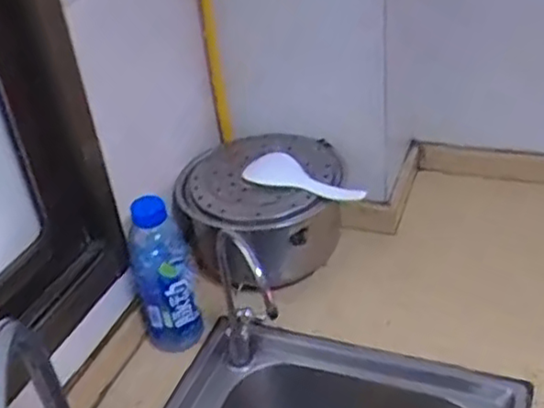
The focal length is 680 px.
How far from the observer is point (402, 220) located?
3.535 ft

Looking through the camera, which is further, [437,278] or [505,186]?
[505,186]

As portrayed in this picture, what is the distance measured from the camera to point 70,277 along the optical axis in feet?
2.654

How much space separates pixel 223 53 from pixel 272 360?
0.439 metres

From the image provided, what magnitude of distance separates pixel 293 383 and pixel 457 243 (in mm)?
366

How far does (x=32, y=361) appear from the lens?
1.567 feet

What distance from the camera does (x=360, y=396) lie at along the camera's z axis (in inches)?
33.12

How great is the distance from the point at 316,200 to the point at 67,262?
31.6cm

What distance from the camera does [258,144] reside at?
98.4 cm

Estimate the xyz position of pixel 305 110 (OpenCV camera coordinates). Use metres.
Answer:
(0.047, -0.134, 0.966)

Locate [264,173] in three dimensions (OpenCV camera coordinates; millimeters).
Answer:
(-10, -41, 912)

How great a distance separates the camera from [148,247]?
31.31 inches

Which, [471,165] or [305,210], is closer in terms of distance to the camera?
[305,210]

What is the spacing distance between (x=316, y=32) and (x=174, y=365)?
17.93 inches

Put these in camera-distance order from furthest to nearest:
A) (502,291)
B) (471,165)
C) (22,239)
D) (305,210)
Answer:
(471,165) > (502,291) > (305,210) > (22,239)

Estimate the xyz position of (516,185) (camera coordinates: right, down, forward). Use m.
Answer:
(0.413, -0.031, 1.142)

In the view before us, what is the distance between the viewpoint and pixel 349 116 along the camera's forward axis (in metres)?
0.931

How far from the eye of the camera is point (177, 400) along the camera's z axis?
862 millimetres

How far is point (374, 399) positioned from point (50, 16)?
0.576 m

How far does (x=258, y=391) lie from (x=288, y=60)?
43.9 centimetres

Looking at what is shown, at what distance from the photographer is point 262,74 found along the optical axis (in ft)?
3.129

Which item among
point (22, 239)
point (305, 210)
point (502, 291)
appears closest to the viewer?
point (22, 239)

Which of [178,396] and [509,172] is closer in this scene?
[178,396]
